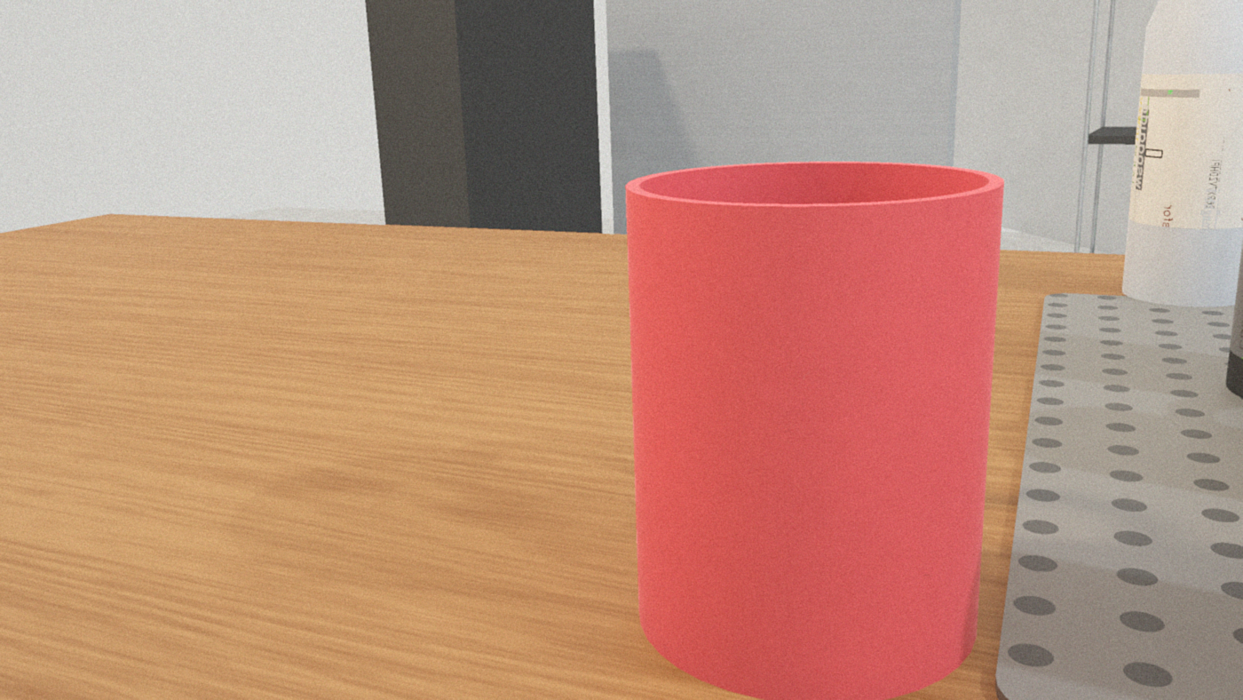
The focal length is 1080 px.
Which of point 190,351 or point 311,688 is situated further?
point 190,351

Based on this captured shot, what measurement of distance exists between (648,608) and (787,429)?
0.218ft

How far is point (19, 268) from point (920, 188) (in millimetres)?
728

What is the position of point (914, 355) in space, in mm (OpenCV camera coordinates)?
(58, 1, 214)

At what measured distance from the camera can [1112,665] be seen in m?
0.239

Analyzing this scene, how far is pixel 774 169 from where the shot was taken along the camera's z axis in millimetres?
281

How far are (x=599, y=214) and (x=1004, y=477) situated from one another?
1.632 m

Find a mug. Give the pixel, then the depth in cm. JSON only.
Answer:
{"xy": [812, 420], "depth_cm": 21.6}

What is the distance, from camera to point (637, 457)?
253 millimetres

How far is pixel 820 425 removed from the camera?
0.216 m

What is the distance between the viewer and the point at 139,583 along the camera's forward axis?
298mm

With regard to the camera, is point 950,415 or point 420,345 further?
point 420,345

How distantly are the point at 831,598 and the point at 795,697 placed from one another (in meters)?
0.025

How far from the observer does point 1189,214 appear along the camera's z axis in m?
0.540

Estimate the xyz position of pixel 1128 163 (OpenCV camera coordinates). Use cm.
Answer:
(186.6, -68.5, 397.3)

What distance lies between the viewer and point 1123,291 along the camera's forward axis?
583 mm

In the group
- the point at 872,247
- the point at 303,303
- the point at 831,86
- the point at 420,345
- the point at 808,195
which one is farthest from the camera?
the point at 831,86

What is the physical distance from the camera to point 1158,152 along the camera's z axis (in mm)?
545
